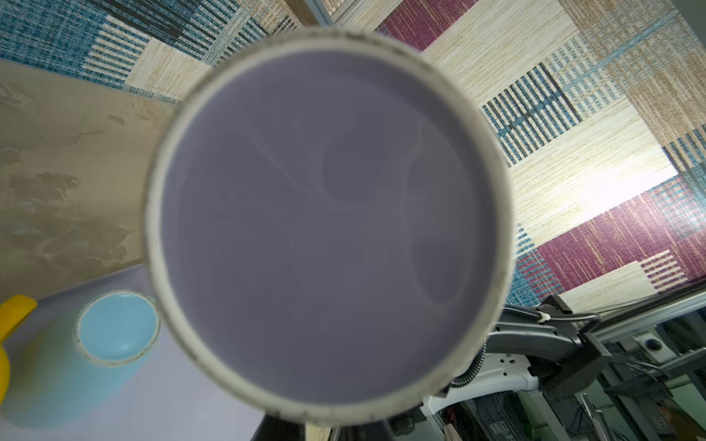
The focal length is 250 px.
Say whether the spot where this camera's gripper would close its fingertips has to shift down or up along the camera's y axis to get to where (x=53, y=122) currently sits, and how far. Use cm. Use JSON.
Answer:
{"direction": "up", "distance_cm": 16.8}

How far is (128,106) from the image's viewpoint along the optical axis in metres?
0.461

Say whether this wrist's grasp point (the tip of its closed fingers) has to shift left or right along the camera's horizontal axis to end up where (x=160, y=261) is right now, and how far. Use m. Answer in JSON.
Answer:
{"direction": "left", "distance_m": 0.040}

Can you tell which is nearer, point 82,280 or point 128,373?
point 128,373

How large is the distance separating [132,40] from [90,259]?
378 mm

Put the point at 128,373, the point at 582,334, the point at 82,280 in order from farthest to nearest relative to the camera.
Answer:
1. the point at 582,334
2. the point at 82,280
3. the point at 128,373

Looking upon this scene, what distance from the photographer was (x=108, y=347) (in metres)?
0.188

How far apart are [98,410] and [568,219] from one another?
88.8cm

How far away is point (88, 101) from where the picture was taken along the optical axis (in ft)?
1.317

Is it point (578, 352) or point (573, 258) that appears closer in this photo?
point (578, 352)

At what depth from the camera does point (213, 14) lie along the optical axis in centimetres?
49.6

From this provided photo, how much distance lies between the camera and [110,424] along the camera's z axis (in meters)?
0.238

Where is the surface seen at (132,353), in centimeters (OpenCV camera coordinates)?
(-16.5, 10.6, 19.7)

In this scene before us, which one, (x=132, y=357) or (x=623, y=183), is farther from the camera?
(x=623, y=183)

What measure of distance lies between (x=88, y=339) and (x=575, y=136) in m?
0.866

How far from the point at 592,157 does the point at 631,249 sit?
0.221 metres

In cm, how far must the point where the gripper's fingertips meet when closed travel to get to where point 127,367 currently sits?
19.9

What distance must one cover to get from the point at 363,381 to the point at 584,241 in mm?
804

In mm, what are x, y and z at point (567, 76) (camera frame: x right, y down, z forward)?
(517, -288, 556)

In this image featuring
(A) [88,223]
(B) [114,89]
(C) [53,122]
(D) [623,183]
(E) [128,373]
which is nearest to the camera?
(E) [128,373]

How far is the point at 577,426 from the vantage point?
0.624 meters

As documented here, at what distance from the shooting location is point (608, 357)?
343mm

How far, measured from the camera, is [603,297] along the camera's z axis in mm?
610

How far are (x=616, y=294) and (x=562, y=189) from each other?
0.896 feet

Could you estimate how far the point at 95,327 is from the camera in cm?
18.8

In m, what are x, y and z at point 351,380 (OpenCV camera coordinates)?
(0.003, 0.038, 0.060)

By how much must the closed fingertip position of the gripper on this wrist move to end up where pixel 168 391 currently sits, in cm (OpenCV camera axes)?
(-19.7, 14.4, 19.4)
